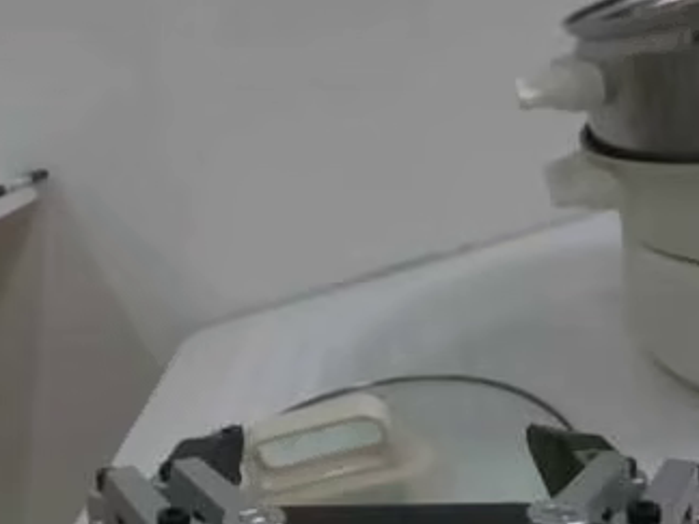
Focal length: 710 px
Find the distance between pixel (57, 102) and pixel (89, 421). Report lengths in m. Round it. 0.38 metres
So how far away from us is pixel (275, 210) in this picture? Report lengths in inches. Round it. 30 inches
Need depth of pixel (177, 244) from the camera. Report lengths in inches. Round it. 31 inches
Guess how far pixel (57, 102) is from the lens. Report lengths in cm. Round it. 74 centimetres
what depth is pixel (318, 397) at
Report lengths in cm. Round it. 55 centimetres
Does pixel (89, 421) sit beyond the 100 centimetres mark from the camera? no
